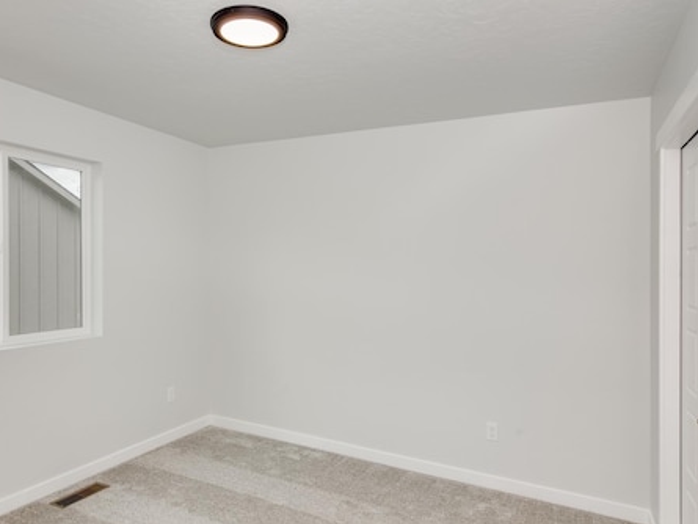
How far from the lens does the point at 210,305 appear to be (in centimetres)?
434

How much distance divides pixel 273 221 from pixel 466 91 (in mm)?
1862

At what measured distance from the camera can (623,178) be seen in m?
3.10

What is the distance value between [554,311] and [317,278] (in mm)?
1702

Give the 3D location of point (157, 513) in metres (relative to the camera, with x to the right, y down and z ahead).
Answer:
(-1.12, 1.48, 2.75)

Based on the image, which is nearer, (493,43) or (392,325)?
(493,43)

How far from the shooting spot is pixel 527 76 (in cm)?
274

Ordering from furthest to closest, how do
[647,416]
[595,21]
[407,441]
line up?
1. [407,441]
2. [647,416]
3. [595,21]

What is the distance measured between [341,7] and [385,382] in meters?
2.60

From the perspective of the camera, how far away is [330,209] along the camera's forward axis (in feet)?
12.8

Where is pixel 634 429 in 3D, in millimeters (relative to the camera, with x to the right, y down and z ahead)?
(1671, 992, 3089)

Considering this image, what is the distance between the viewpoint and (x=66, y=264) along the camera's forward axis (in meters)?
3.25

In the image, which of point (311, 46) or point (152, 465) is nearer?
point (311, 46)

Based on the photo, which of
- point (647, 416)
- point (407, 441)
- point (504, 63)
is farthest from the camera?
point (407, 441)

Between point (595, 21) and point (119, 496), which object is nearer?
point (595, 21)

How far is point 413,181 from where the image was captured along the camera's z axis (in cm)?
362

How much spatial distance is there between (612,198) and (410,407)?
1.89m

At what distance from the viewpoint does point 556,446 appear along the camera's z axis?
10.6 feet

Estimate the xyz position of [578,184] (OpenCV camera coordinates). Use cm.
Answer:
(139, -47, 320)

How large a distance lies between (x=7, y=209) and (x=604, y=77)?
11.4 feet

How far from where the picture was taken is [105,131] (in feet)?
11.0

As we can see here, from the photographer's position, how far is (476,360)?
344 centimetres

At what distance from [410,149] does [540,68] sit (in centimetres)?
114
